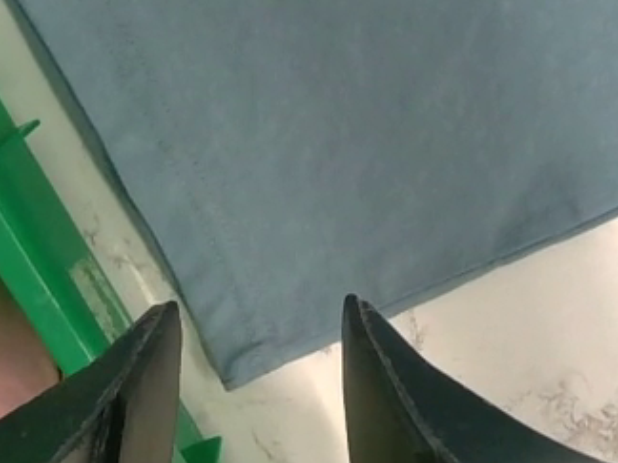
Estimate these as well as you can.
> I need the distance between the fingertips and the cloth near (384, 25).
10.8 cm
